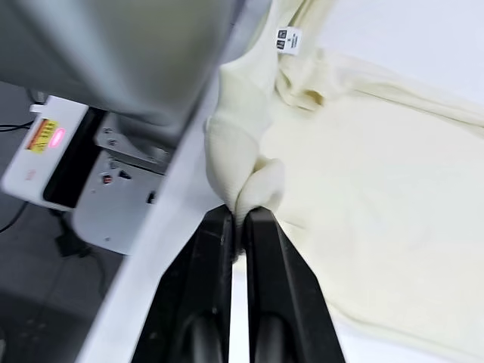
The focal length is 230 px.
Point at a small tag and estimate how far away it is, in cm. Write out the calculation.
Location: (287, 36)
Opposite edges: (287, 53), (290, 26)
Apparent size = √((290 - 287)² + (53 - 26)²) = 27 px
Physical size ≈ 2.6 cm
Depth = focal length × physical size / apparent size = 230 × 2.6 / 27 = 22.1 cm
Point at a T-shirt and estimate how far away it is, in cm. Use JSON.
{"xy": [249, 178], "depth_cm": 9.1}
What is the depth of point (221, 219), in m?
0.08
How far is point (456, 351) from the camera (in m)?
0.20
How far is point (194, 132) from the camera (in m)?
0.22
